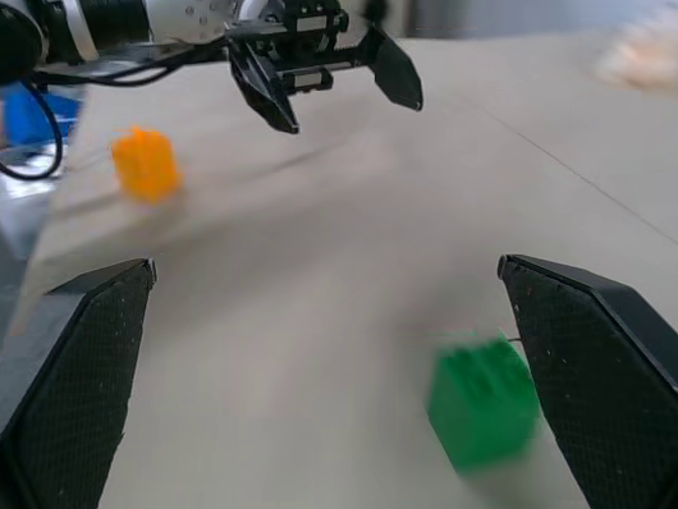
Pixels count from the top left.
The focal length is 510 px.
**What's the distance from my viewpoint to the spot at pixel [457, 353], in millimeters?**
204 mm

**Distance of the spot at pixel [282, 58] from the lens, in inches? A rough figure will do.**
12 in

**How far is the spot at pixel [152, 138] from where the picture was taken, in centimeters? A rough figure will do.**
35 cm

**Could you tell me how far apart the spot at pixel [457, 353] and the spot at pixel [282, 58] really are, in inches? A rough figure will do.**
8 in

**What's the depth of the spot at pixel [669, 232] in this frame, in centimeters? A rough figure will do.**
34 cm

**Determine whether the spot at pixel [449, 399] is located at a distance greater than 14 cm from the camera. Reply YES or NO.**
YES

